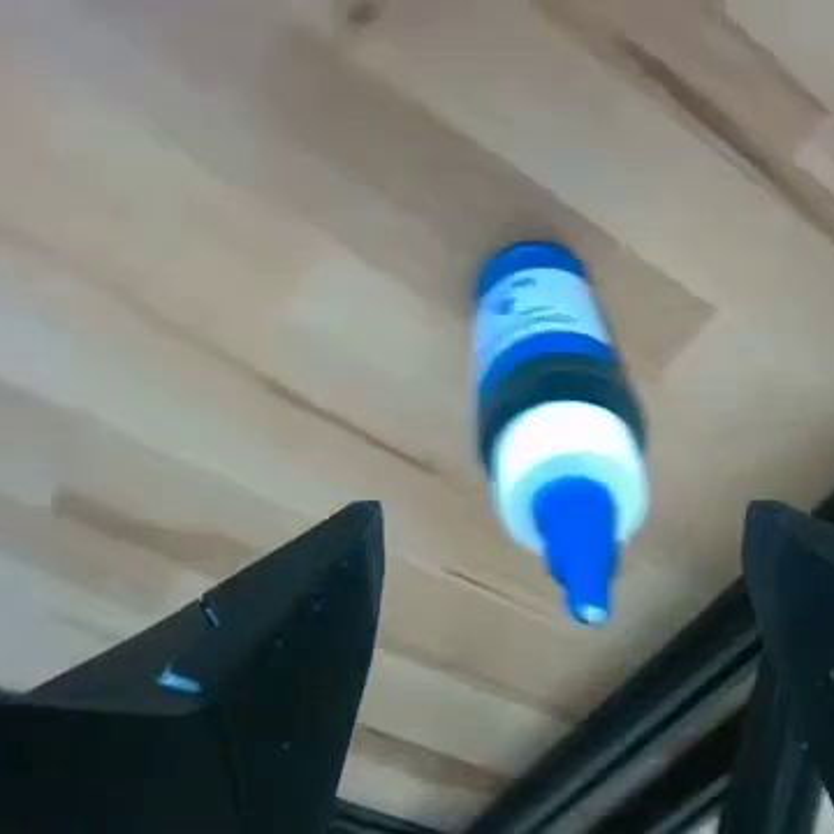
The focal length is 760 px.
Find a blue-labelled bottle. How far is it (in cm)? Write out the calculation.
Pixel: (557, 404)
Opposite edges: (483, 452), (638, 412)
Size in the image = sqrt((638 - 483)**2 + (452 - 412)**2) = 160 px
Real size ~ 3.1 cm
Distance = focal length * real size / size in the image = 760 * 3.1 / 160 = 14.7 cm
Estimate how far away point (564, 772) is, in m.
0.321
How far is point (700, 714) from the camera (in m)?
0.296
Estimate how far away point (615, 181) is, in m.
0.204
